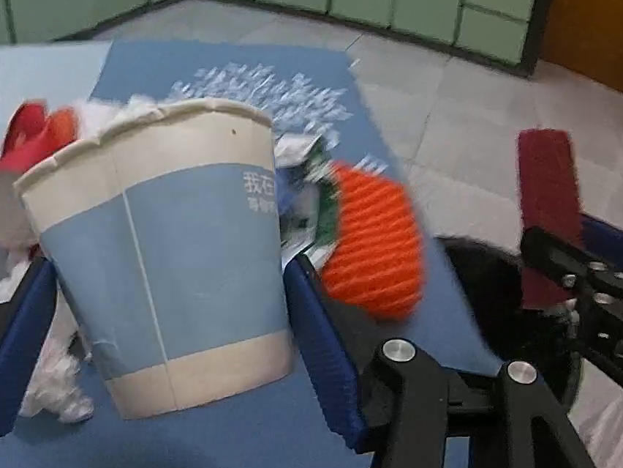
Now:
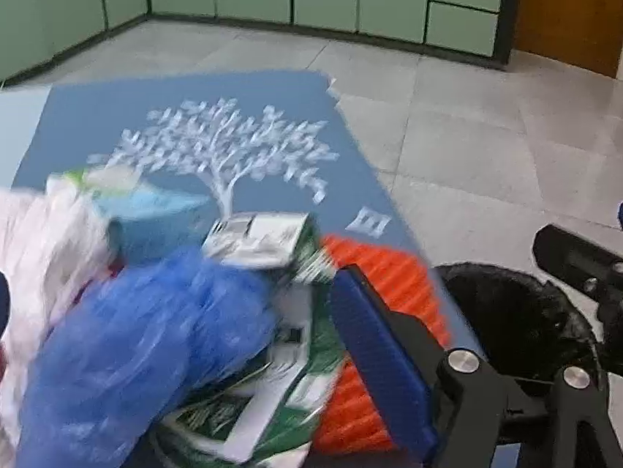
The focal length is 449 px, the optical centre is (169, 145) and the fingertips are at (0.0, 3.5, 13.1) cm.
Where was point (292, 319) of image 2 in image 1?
[302, 212]
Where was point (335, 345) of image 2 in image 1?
[334, 229]
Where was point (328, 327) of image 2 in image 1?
[330, 215]
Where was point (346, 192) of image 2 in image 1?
[355, 141]
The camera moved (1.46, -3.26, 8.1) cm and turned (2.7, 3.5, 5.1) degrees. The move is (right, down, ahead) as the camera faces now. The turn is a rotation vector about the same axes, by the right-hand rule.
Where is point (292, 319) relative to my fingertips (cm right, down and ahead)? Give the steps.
Match in image 1: (302, 212)
Lens distortion: too large to triangulate
Depth by eye ≈ 18.3 cm
Right of the camera ≈ 5.4 cm
Down from the camera ≈ 7.7 cm
From the fingertips = (right, down, depth) − fingertips = (5.4, 7.7, 18.3) − (0.0, 3.5, 13.1) = (5.4, 4.2, 5.2) cm
Would closing now pinch that exact spot? no
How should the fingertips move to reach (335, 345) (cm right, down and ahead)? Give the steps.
Match in image 1: (334, 229)
Lens distortion: too large to triangulate
Depth by eye ≈ 16.8 cm
Right of the camera ≈ 7.1 cm
Down from the camera ≈ 8.5 cm
From the fingertips = (right, down, depth) − fingertips = (7.1, 8.5, 16.8) − (0.0, 3.5, 13.1) = (7.1, 5.0, 3.7) cm
Would closing now pinch that exact spot? no
